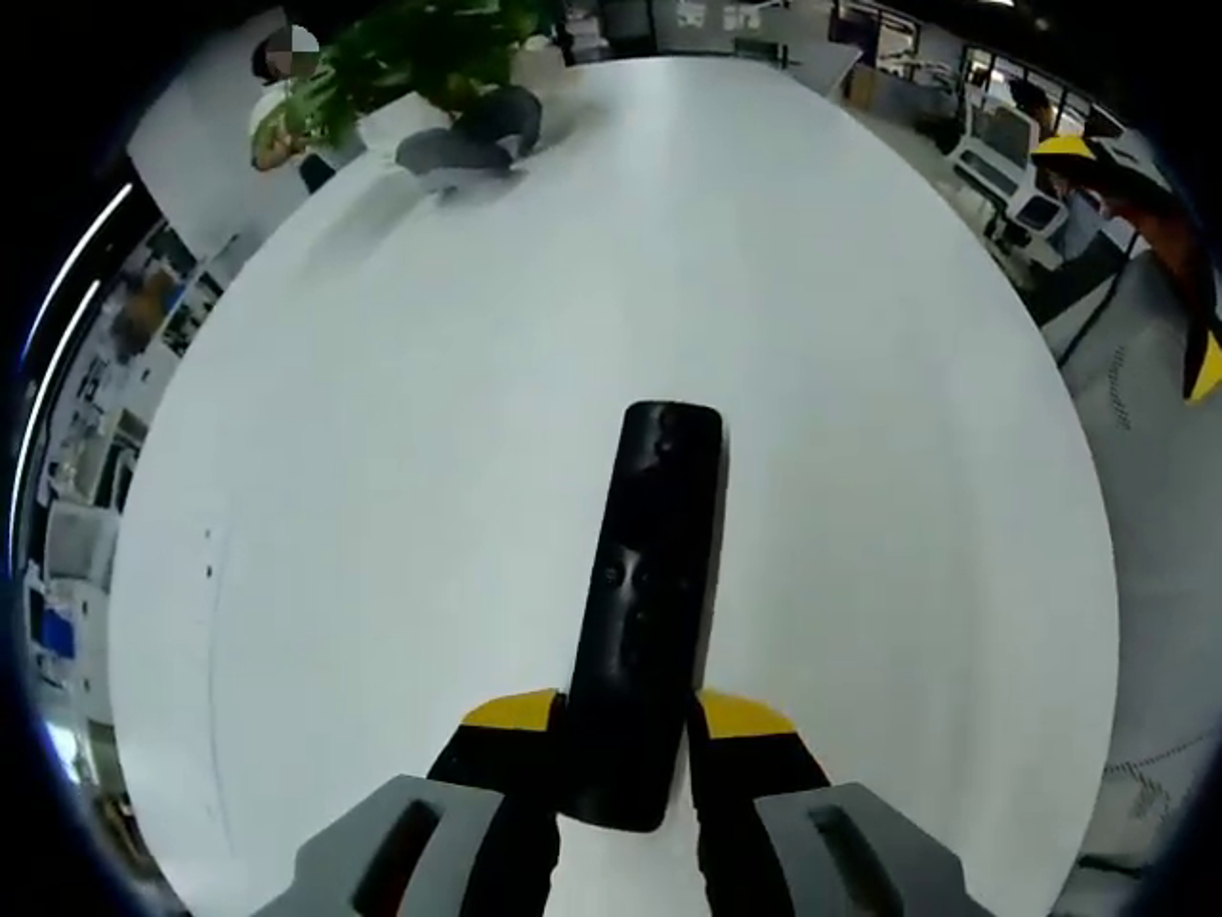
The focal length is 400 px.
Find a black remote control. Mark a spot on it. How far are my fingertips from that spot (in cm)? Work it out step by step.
Where the fingertips would meet: pixel (623, 646), depth ≈ 12.4 cm
Black remote control: pixel (634, 669), depth ≈ 10.8 cm
Forward = object depth − fingertip depth = 10.8 − 12.4 = -1.6 cm
Right of the fingertips ≈ 0.3 cm
Down from the fingertips ≈ 0.1 cm
Straight-line distance = √(forward² + right² + down²) = √((-1.6)² + 0.3² + 0.1²) = 1.6 cm
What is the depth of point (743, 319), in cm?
18.0
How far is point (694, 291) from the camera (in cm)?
19.0
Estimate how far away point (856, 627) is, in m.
0.12
